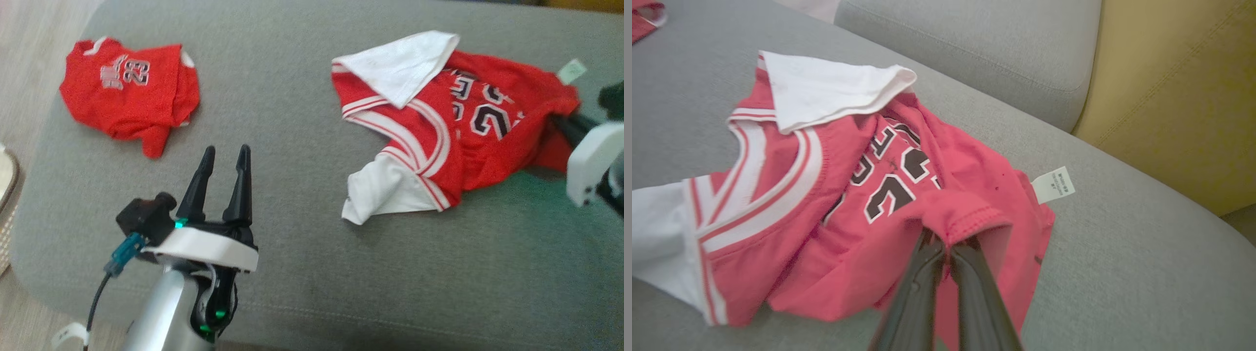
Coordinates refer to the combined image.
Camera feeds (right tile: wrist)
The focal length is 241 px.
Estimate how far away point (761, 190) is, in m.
0.170
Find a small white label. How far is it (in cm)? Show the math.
Location: (1053, 185)
Endpoints: (1036, 193), (1069, 179)
Span in the image = sqrt((1069 - 1036)**2 + (193 - 179)**2) = 36 px
Real span ~ 3.0 cm
Depth = focal length * real span / span in the image = 241 * 3.0 / 36 = 20.1 cm
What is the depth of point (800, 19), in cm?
34.8
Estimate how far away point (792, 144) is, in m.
0.193
